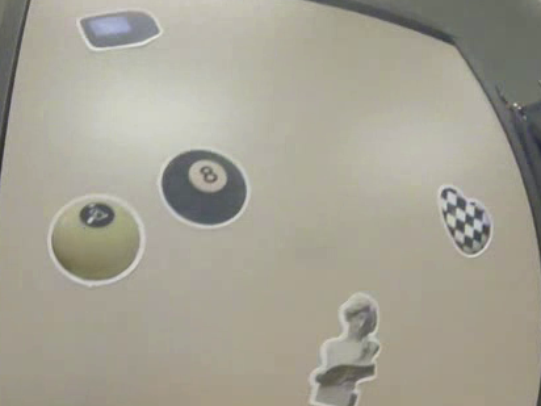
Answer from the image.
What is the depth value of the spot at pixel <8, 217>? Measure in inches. 6.3 inches, roughly.
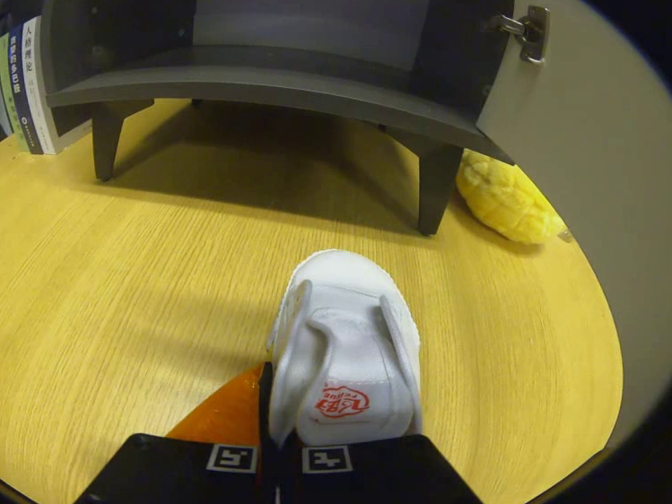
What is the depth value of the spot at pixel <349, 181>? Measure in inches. 11.8 inches, roughly.
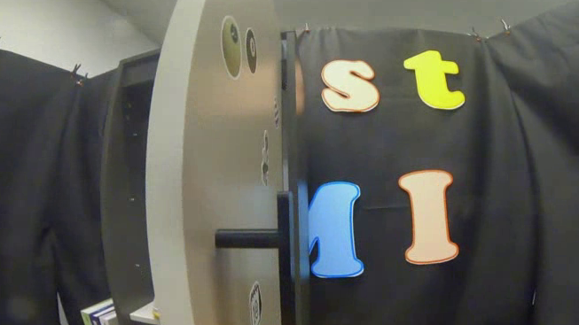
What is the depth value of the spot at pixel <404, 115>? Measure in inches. 30.5 inches, roughly.
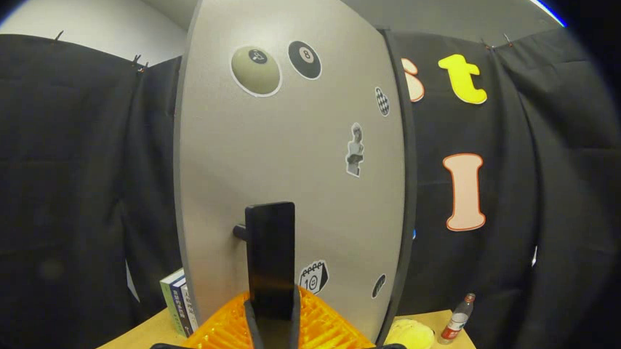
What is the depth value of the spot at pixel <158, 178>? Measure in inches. 34.3 inches, roughly.
